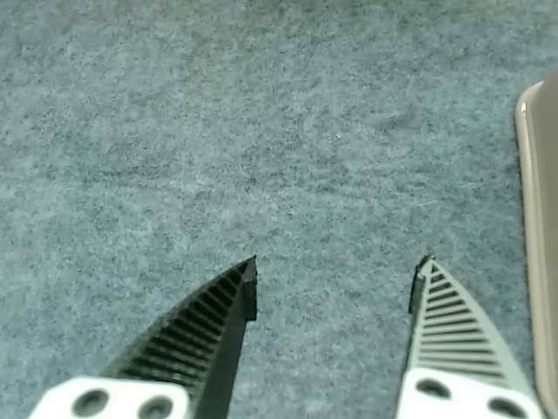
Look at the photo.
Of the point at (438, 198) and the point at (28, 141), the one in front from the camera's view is the point at (438, 198).
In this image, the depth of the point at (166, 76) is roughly 20.9cm.
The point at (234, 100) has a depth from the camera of 19.7cm.
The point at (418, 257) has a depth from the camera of 15.9cm.
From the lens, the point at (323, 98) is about 19.0cm away.
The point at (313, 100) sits 19.0cm from the camera.
